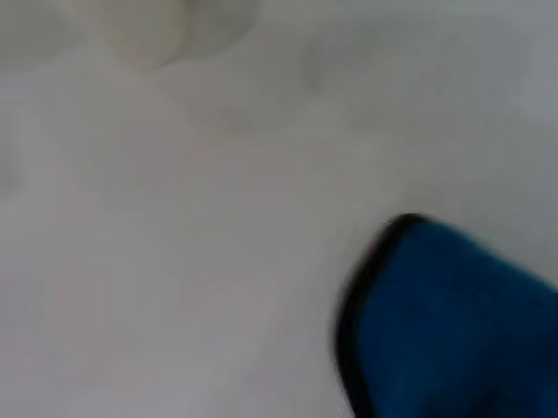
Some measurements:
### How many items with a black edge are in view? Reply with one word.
One

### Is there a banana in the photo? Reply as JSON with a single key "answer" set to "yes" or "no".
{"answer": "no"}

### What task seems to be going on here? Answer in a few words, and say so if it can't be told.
Unclear, perhaps handling a cloth item

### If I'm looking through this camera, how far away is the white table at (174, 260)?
~0.229m

